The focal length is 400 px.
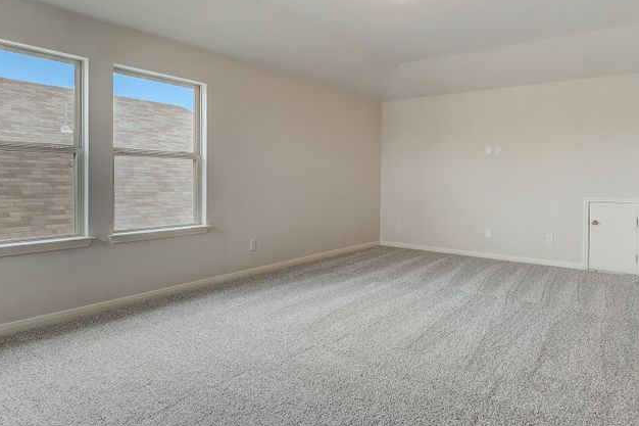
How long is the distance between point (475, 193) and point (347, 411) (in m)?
4.23

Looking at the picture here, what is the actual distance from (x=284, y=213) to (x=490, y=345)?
301 cm

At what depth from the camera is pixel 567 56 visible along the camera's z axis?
4.04 m

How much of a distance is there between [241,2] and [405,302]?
118 inches

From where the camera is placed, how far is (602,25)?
11.1ft

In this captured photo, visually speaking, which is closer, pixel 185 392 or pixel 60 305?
pixel 185 392

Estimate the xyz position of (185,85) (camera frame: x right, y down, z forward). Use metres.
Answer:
(-1.31, -1.29, 4.10)

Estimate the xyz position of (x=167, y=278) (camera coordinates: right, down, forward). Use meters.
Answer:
(-1.38, 0.59, 4.02)

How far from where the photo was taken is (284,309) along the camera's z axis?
3465 millimetres

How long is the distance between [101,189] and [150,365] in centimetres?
167

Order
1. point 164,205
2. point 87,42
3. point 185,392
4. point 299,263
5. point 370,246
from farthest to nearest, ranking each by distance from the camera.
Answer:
point 370,246 → point 299,263 → point 164,205 → point 87,42 → point 185,392

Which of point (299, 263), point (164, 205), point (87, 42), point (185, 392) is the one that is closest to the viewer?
point (185, 392)

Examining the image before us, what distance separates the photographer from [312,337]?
9.34 feet

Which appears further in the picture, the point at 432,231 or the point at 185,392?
the point at 432,231

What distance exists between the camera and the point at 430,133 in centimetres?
584

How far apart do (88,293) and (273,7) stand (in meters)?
2.86

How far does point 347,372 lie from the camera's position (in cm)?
233

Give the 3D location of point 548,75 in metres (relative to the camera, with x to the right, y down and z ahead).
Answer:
(2.85, -1.71, 4.46)

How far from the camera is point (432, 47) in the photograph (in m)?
4.37

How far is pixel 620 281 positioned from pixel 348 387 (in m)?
3.58

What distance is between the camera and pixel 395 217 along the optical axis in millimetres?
6360

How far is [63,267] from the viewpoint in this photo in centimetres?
338

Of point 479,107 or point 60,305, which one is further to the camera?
point 479,107
